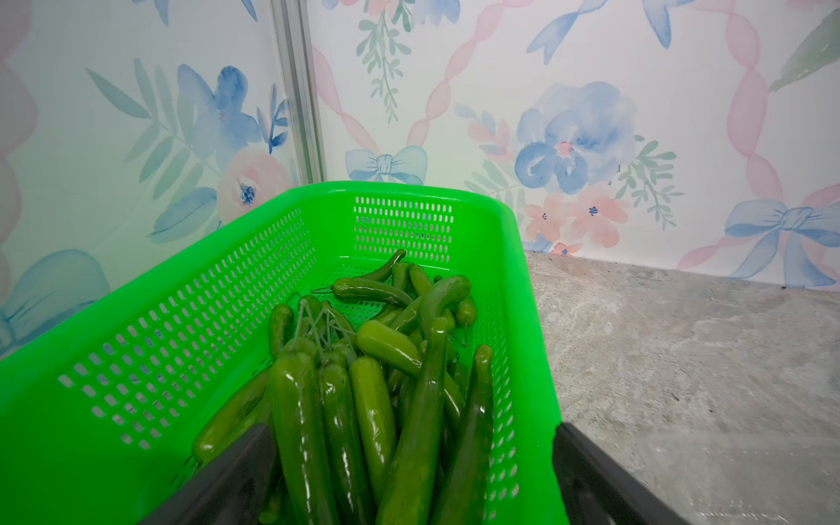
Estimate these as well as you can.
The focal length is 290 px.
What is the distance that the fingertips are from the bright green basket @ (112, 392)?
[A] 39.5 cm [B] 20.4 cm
B
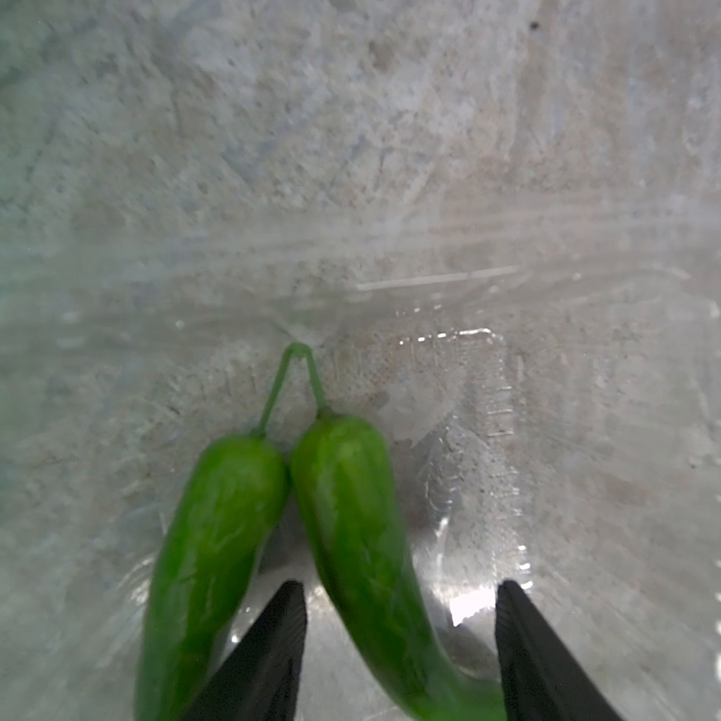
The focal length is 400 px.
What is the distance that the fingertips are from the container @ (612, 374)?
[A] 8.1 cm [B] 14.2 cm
A
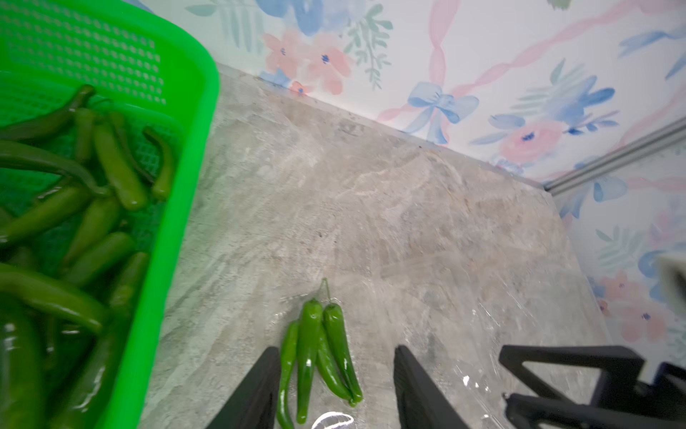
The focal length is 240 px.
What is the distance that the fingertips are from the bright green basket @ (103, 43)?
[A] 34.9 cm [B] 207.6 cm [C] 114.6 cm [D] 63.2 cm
A
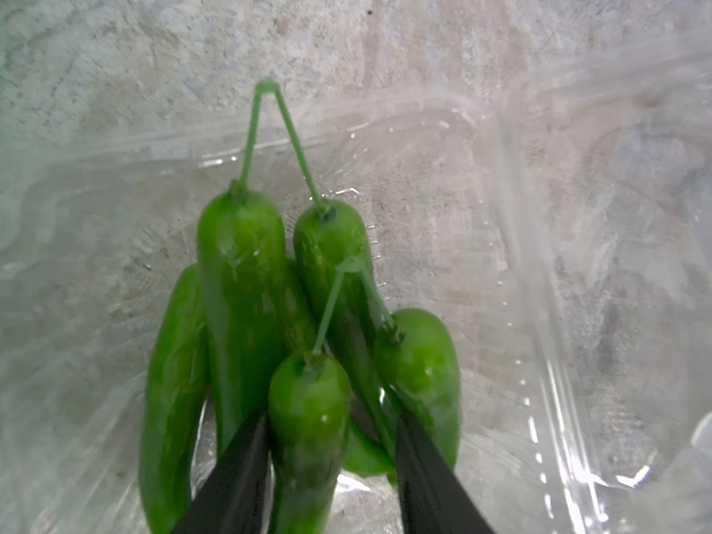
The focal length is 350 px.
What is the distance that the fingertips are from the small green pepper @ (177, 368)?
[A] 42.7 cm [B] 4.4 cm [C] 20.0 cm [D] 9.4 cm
B
